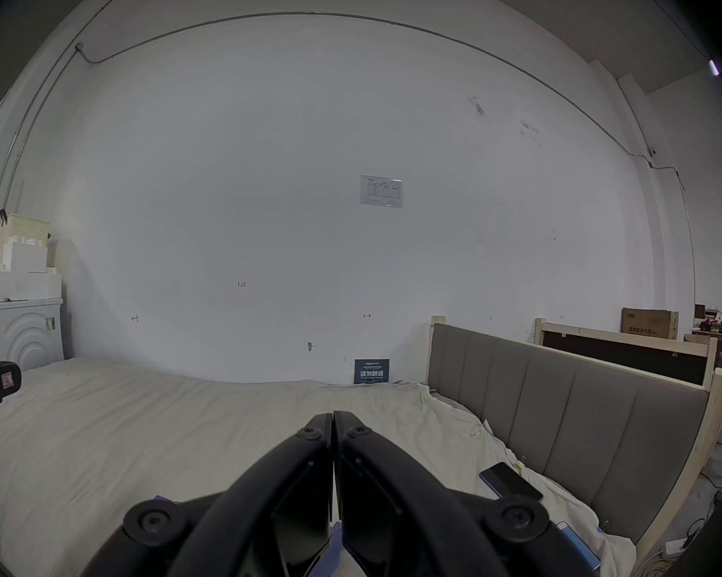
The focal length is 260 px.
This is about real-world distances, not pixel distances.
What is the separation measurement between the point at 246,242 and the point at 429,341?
102.5 cm

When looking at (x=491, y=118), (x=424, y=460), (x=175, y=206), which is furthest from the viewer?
(x=491, y=118)

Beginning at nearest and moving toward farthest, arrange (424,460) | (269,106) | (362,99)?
(424,460) → (269,106) → (362,99)

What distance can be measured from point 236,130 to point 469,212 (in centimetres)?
137.8

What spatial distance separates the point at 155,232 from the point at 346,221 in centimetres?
102.6

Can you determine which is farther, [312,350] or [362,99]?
[362,99]

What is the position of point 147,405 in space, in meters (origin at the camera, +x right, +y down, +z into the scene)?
(-0.745, 0.406, 0.620)

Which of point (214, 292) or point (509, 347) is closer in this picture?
point (509, 347)

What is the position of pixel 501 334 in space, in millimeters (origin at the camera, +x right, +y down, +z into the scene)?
(852, 265, 1387)

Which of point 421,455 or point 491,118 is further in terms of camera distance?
point 491,118

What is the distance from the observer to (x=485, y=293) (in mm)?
1368

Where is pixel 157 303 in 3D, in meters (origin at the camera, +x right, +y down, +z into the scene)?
(-1.042, 0.064, 1.036)

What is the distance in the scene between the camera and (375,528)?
0.204 ft

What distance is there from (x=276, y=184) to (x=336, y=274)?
21.75 inches

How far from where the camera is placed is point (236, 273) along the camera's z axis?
3.694ft

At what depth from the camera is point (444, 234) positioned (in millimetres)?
1326

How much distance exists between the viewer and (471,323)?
1345 millimetres

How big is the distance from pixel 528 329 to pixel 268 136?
6.291 feet

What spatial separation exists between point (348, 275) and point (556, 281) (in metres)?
1.475

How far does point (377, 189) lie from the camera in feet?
4.154

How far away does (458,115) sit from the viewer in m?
1.378

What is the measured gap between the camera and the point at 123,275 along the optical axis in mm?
993

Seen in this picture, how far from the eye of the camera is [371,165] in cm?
126.3
